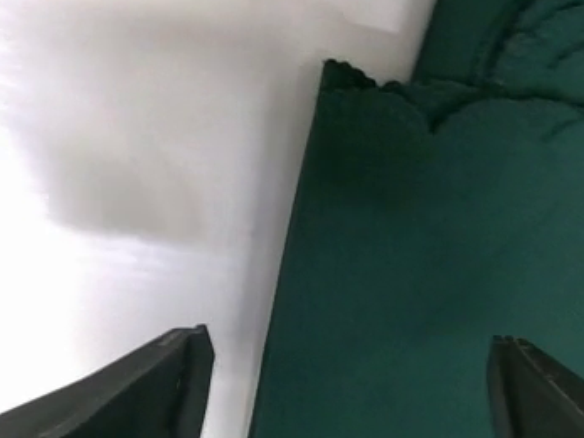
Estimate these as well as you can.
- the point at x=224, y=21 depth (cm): 14.1
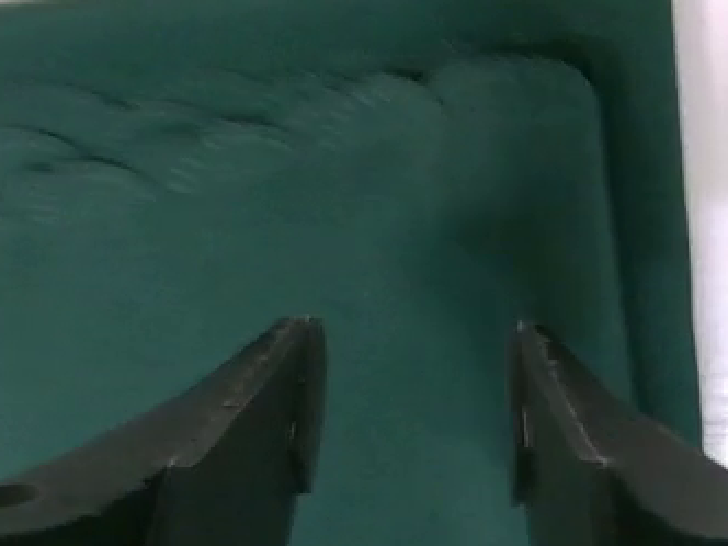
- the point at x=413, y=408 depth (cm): 18.9
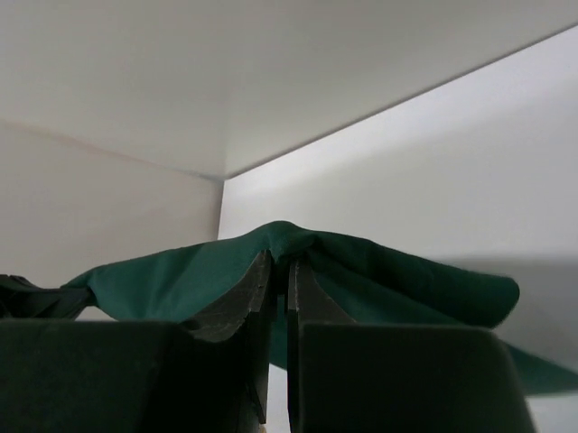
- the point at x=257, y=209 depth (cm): 81.4
